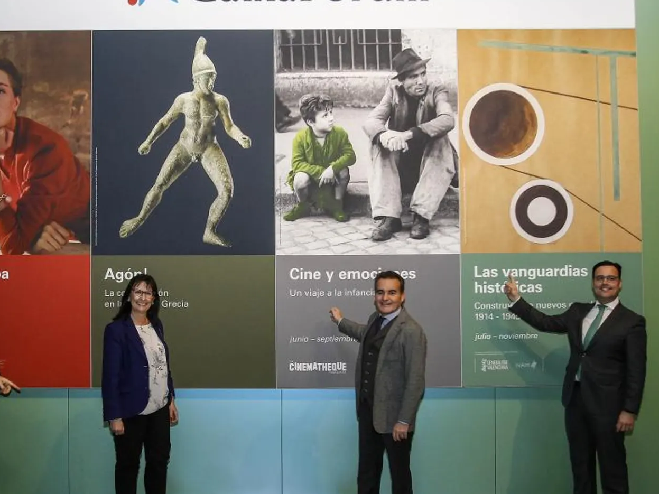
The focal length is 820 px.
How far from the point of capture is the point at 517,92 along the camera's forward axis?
5256 mm

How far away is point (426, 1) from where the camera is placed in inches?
207

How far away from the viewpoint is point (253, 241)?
16.7 feet

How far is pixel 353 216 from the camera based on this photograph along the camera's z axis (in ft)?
16.8

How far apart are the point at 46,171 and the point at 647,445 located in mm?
4199

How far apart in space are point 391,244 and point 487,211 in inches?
25.2

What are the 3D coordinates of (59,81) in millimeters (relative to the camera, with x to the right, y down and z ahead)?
(-1698, -1042, 5050)

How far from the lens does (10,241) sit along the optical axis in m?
4.99

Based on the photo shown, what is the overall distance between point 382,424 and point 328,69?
2.21 metres

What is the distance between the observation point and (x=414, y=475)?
5.23 meters

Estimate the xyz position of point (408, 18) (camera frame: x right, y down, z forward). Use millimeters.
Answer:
(494, -1442, 5230)

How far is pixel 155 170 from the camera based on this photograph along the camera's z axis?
5072 millimetres

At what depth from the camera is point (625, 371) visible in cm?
474

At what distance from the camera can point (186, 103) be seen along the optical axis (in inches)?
201

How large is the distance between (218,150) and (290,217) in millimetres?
621

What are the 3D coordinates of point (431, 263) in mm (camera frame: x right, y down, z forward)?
(635, 106, 5170)

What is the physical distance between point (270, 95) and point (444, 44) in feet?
3.75

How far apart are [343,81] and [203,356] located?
6.35ft
